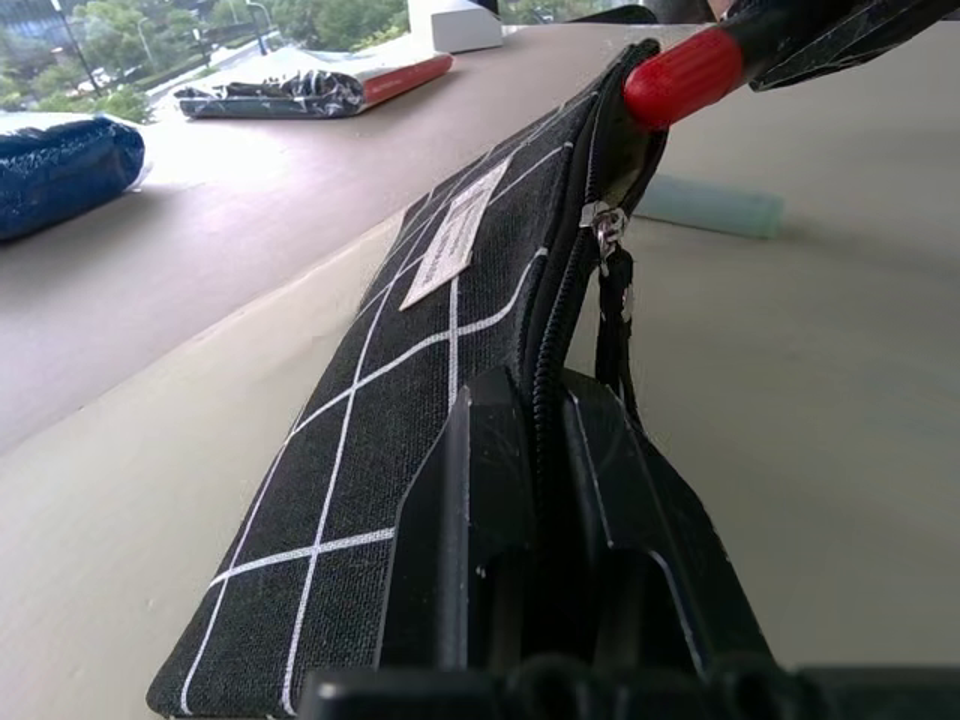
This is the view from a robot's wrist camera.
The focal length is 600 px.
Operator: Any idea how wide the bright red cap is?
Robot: roughly 1.4 cm
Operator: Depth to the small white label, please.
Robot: roughly 16.0 cm
